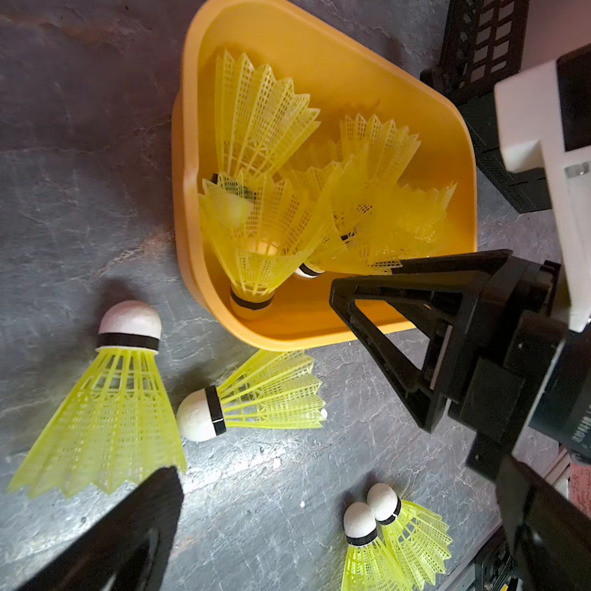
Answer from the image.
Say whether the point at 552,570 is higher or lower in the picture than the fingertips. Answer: lower
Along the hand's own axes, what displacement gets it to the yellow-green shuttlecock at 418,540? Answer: 6.8 centimetres right; 22.0 centimetres down; 10.3 centimetres forward
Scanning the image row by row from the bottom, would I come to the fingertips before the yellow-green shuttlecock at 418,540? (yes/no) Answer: no
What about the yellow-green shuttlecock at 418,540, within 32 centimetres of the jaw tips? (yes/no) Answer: yes
